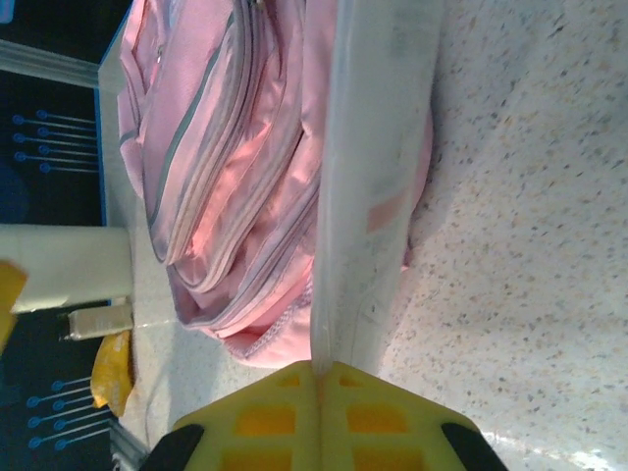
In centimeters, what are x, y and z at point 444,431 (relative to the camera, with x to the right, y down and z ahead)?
(2.0, 3.0, 6.0)

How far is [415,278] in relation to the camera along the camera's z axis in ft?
0.758

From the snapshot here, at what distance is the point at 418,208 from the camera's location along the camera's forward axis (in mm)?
228

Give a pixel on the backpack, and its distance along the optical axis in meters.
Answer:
[235,157], 0.225 meters

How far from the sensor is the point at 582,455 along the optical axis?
168 mm

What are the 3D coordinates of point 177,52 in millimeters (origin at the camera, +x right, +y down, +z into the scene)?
(-102, -138, 281)

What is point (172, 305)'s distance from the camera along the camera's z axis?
514 millimetres

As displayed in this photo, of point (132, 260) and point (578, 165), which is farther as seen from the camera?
point (132, 260)

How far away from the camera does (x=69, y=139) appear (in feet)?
2.602

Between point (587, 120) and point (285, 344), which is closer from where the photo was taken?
point (587, 120)

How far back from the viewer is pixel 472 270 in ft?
0.670

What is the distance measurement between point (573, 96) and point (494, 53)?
0.046 meters

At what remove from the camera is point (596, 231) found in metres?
0.163

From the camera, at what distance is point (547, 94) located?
0.576ft

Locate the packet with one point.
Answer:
[378,118]

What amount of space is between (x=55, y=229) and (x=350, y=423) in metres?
0.662

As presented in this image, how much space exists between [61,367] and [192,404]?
1.415ft

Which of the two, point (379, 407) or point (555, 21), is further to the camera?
point (555, 21)

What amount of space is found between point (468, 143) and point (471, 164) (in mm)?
11
